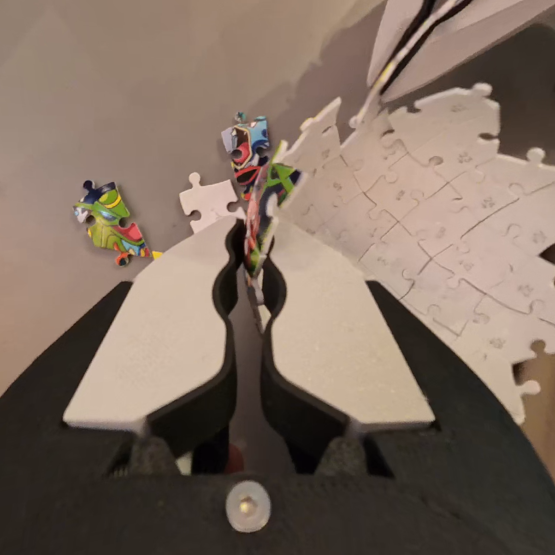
> please estimate depth for point (450,246)
[1] 52.0 cm
[2] 35.8 cm
[3] 24.7 cm
[4] 17.0 cm
[4] 17.0 cm
> What's the camera depth reading for point (157,303)?
[1] 8.6 cm
[2] 24.3 cm
[3] 14.5 cm
[1] 8.6 cm
> Estimate how far from the lens point (277,498) is.
[1] 13.2 cm
[2] 5.3 cm
[3] 8.3 cm
[4] 20.9 cm
[2] 5.3 cm
> distance from camera to point (38,186)?
[1] 54.7 cm
[2] 98.4 cm
[3] 16.9 cm
[4] 30.4 cm
[3] 16.9 cm
> What depth would a depth sensor at the camera report for point (545,304)?
[1] 9.8 cm
[2] 15.6 cm
[3] 25.1 cm
[4] 40.2 cm
[2] 15.6 cm
> Along the viewing direction, how far away is point (349,89)?
[1] 11.2 cm
[2] 19.8 cm
[3] 6.4 cm
[2] 19.8 cm
> Find the distance between point (316,446) and the camera.
[1] 7.4 cm
[2] 22.9 cm
[3] 13.0 cm
[1] 7.4 cm
